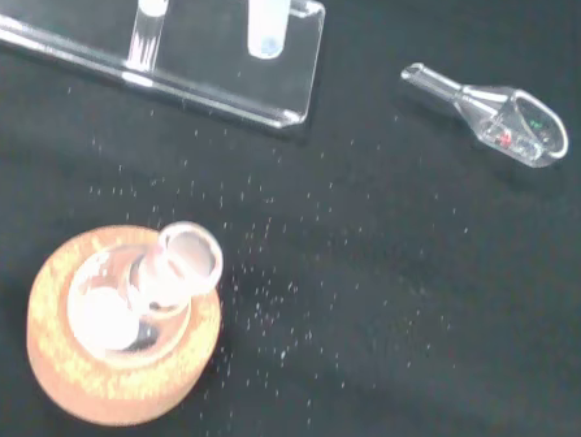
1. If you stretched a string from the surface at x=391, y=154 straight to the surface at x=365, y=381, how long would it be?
Approx. 5.5 in.
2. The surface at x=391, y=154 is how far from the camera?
Approx. 18.0 in.
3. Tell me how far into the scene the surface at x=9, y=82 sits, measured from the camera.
Approx. 15.8 in.
